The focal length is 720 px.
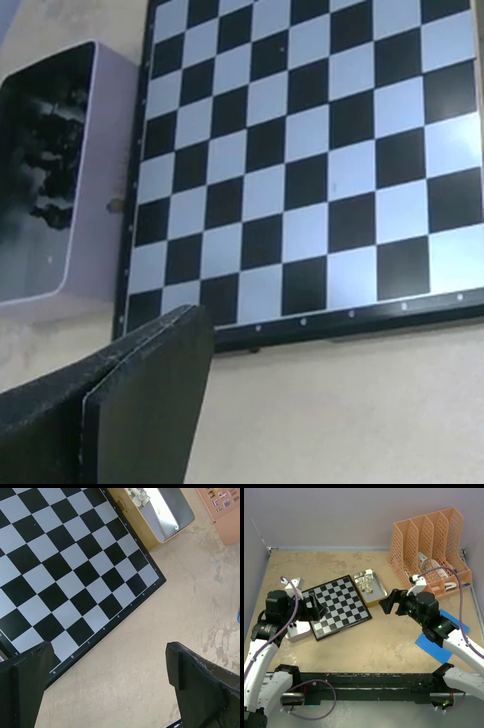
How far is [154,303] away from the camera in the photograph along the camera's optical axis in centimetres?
48.3

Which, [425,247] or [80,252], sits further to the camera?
[80,252]

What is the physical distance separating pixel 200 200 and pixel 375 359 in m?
0.164

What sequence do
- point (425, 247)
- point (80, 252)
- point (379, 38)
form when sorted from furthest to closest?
point (80, 252)
point (379, 38)
point (425, 247)

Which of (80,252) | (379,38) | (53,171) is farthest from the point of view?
(53,171)

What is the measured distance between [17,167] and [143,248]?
16.5cm

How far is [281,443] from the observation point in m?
0.409

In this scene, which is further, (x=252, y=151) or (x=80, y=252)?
(x=80, y=252)

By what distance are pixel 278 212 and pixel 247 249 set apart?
0.098 ft

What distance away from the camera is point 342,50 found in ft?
1.433

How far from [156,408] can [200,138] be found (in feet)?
1.264

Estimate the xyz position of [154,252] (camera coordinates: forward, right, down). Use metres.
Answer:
(0.497, -0.053, 0.006)

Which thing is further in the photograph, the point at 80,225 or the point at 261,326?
the point at 80,225

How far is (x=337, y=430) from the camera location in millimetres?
387

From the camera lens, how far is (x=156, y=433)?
0.126 metres

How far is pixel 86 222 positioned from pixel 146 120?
87mm

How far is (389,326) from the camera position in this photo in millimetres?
367

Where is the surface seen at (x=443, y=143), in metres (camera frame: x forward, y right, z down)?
(0.371, 0.106, -0.053)

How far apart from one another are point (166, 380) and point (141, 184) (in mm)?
404

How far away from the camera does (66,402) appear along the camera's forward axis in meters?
0.101

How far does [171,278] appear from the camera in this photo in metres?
0.480

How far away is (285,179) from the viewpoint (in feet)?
1.439

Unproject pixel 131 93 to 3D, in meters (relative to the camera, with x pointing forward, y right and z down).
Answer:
(0.556, -0.076, -0.108)
